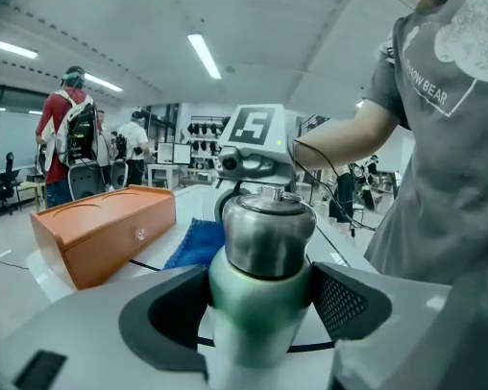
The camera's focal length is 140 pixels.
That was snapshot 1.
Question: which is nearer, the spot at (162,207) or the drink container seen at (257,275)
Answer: It looks like the drink container seen at (257,275) is nearer.

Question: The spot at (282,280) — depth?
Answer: Around 0.067 m.

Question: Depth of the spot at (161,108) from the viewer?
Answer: About 4.271 m from the camera.

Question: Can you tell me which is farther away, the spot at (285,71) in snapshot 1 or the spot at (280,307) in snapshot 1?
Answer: I'd go with the spot at (285,71) in snapshot 1.

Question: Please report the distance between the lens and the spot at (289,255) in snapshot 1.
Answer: Estimated at 0.064 m.

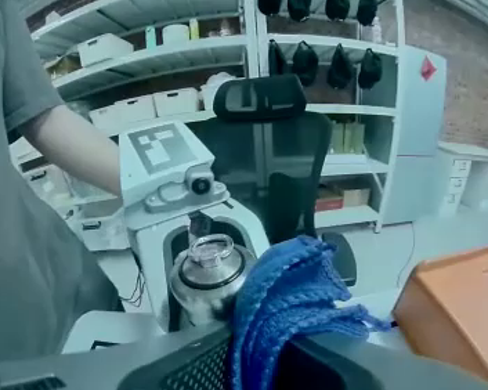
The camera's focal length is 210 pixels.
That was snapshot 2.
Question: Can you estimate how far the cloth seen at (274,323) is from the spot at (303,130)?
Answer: They're about 0.790 m apart.

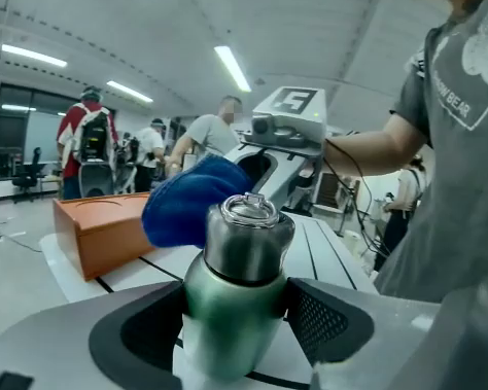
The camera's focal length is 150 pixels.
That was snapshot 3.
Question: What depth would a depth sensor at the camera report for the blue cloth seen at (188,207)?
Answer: Looks like 0.100 m.

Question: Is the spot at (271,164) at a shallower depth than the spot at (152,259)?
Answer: Yep.

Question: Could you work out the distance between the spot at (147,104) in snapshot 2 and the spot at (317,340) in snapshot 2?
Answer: About 1.512 m.

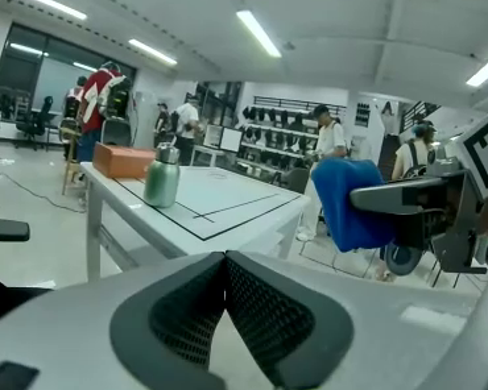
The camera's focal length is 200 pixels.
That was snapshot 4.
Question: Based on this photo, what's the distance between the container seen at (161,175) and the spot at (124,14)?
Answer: About 4.032 m.

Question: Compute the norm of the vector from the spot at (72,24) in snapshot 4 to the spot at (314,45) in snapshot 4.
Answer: Around 5.370 m, point to point.

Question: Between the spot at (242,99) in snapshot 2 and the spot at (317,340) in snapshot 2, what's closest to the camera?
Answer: Going with the spot at (317,340) in snapshot 2.

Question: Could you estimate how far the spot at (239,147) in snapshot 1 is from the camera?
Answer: Looks like 0.165 m.

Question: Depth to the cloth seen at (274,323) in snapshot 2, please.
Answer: Looks like 0.072 m.

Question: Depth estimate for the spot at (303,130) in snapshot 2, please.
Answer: Somewhere near 0.771 m.

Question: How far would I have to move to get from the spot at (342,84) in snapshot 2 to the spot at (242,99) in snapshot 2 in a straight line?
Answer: Somewhere around 0.830 m.

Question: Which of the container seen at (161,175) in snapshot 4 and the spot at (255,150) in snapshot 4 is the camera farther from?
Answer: The more distant is the spot at (255,150) in snapshot 4.

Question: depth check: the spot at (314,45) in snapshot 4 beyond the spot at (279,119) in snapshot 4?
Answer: Nope.

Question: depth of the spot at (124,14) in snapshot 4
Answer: 2.199 m.

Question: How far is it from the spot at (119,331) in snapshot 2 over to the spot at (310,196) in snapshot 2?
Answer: I'd say 0.732 m.

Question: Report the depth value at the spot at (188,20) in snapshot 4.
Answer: Approximately 2.521 m.

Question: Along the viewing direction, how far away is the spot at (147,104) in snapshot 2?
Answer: 1.263 m from the camera.

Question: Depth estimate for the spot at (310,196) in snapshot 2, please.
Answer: About 0.788 m.

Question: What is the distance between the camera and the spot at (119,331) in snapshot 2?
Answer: The depth is 0.209 m.

